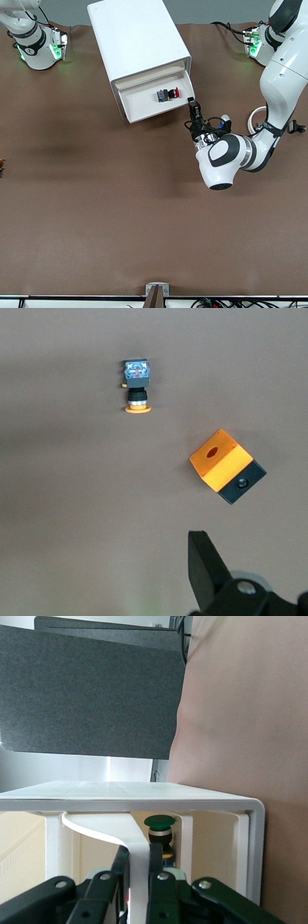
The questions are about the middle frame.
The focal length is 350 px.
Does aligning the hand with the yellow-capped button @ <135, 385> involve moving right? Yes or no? Yes
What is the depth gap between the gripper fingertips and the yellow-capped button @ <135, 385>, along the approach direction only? Along the tool axis, the yellow-capped button @ <135, 385> sits beyond the tool tip by 34.7 centimetres.
